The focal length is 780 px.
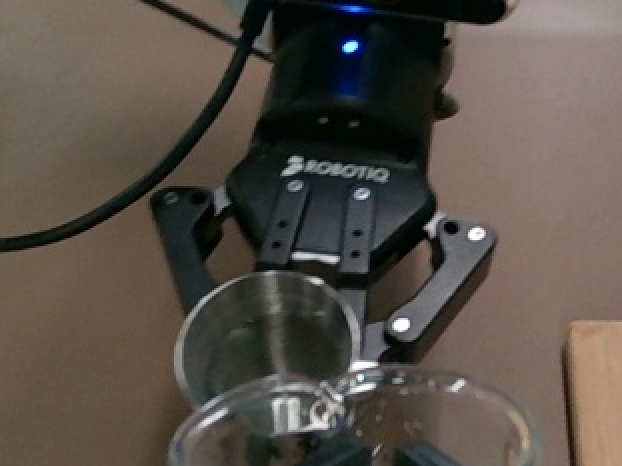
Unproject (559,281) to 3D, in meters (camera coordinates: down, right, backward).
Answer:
(0.027, 0.137, -0.415)

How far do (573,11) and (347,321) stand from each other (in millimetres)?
452

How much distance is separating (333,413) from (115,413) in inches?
11.27

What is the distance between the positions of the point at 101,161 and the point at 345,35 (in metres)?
0.308

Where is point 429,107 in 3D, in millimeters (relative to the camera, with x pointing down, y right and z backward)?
(-47, 44, -283)

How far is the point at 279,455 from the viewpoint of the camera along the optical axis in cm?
14.3

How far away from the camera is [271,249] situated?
0.841 ft

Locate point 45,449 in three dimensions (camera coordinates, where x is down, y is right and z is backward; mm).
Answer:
(102, -124, -402)

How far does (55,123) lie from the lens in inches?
22.88

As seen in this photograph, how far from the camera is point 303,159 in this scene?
11.06 inches

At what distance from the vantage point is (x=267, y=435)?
0.464ft

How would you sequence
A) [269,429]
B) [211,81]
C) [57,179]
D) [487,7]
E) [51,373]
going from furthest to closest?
[211,81], [57,179], [51,373], [487,7], [269,429]

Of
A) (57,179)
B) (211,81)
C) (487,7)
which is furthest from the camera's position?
(211,81)

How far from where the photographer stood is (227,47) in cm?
61.9

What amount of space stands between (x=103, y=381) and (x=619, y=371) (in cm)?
25.8

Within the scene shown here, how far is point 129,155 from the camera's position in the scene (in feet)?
1.786

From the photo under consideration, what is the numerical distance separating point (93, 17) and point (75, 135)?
0.158m

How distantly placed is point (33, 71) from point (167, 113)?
5.27 inches

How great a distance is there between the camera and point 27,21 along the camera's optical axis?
2.249 ft

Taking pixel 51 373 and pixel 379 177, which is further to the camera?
pixel 51 373

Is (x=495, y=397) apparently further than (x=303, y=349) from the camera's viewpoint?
No

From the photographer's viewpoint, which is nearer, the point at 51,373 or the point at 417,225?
the point at 417,225

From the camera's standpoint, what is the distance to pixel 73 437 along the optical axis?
0.404 metres
